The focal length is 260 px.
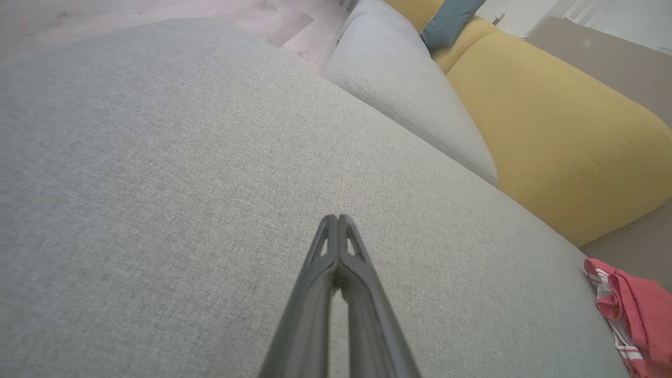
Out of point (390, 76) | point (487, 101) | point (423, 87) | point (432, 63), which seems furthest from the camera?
point (432, 63)

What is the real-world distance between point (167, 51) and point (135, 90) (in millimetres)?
82

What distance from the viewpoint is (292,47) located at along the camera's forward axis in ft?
4.620

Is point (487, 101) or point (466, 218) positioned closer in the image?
point (466, 218)

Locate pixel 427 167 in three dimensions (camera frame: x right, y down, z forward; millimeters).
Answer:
(130, -47, 364)

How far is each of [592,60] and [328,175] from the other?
1466mm

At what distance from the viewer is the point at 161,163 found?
169 millimetres

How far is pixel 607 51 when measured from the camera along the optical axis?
0.974 metres

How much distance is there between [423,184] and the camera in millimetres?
324

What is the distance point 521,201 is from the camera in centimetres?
70.4

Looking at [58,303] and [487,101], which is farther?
[487,101]

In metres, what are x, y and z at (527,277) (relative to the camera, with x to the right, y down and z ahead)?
(0.239, 0.096, 0.312)

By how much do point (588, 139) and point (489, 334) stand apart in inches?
26.16

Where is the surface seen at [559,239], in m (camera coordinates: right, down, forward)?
(0.467, 0.080, 0.518)

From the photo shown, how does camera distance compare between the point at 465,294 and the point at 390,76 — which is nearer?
the point at 465,294

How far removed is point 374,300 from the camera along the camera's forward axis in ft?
0.215

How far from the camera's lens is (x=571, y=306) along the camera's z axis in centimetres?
33.1

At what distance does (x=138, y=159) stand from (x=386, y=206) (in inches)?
8.03

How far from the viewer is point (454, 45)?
1.521 metres

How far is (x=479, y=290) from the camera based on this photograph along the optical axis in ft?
0.826

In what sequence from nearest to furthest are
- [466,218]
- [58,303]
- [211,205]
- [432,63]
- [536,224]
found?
[58,303] → [211,205] → [466,218] → [536,224] → [432,63]

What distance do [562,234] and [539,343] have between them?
64.1 centimetres
